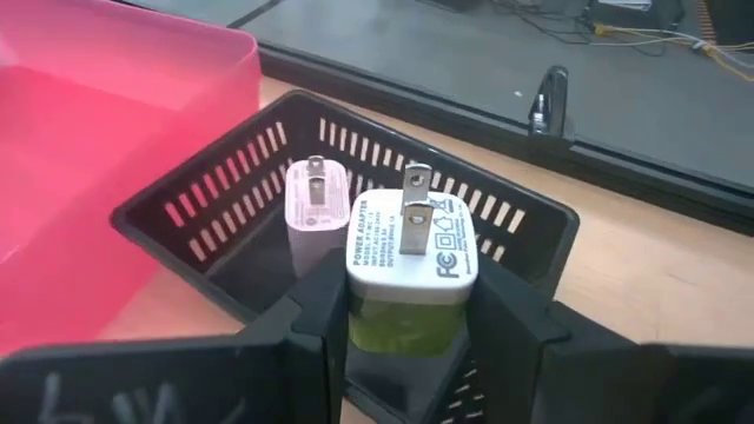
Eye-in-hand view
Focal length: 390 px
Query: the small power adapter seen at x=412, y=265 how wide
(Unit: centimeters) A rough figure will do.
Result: approximately 3 cm
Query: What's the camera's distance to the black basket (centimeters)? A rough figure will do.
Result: approximately 18 cm
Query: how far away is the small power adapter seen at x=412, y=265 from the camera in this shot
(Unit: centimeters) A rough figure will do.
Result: approximately 9 cm
